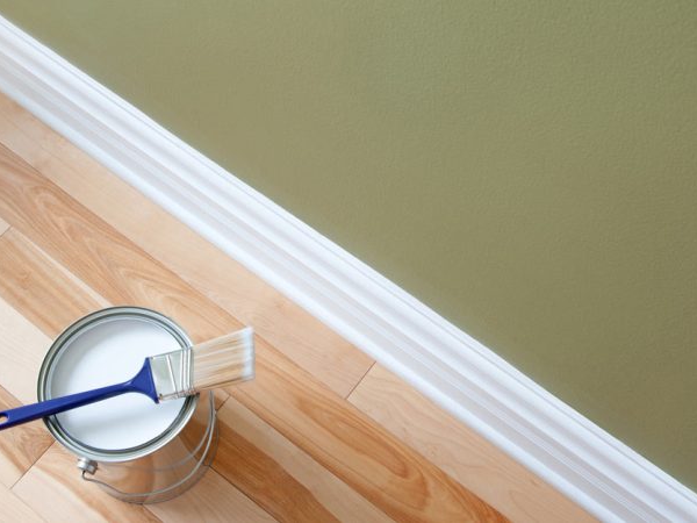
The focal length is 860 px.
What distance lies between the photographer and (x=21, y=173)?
1350 mm

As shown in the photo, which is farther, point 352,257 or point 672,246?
point 352,257

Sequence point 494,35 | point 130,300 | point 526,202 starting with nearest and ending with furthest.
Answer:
point 494,35 → point 526,202 → point 130,300

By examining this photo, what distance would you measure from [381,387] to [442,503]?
18 centimetres

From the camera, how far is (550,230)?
2.73ft

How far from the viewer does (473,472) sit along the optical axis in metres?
1.18

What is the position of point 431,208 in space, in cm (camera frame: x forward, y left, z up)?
(94, -9, 6)

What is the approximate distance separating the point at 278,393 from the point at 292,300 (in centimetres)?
14

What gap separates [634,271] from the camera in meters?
0.80

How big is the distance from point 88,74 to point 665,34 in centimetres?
92

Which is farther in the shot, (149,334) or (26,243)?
(26,243)

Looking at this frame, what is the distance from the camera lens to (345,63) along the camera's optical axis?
839mm

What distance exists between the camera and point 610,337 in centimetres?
91

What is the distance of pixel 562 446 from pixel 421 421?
8.0 inches

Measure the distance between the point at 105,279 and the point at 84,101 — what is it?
0.27 m

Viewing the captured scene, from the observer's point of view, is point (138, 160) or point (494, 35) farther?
point (138, 160)

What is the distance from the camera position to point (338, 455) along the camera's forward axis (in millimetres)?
1186

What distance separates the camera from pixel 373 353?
124 cm

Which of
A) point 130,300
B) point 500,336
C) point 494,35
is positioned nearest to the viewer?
point 494,35

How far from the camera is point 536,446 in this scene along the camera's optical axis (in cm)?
116

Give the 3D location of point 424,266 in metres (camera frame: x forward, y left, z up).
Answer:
(1.05, -0.09, -0.01)

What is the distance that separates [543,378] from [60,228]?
2.46ft

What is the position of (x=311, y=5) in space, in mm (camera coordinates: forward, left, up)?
(809, 34, 242)
